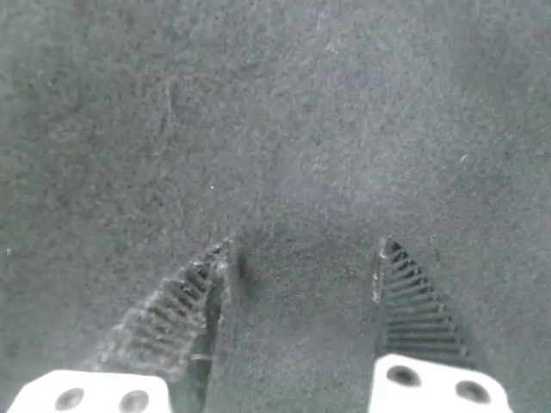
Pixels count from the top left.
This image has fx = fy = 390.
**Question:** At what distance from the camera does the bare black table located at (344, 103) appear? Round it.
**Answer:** Around 13 centimeters.

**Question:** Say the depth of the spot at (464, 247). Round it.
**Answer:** Roughly 14 centimeters from the viewpoint.

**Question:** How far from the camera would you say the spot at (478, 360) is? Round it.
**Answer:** About 8 centimeters from the camera.

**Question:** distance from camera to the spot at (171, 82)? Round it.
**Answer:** Estimated at 12 centimeters.

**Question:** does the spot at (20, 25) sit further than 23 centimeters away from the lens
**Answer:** no

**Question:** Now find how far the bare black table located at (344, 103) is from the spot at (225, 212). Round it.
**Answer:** Best guess: 5 centimeters.

